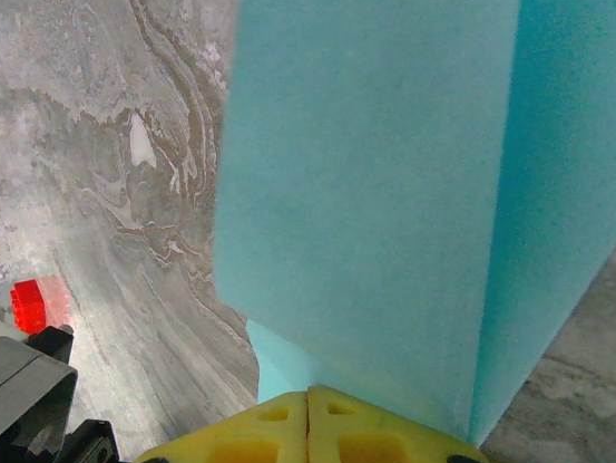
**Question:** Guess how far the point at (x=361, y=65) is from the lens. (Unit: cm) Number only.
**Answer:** 6.8

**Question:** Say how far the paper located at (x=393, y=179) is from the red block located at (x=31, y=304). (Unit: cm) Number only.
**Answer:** 45.2

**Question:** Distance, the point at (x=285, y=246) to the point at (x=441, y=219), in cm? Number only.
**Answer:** 3.8

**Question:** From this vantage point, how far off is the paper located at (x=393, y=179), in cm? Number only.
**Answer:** 6.7

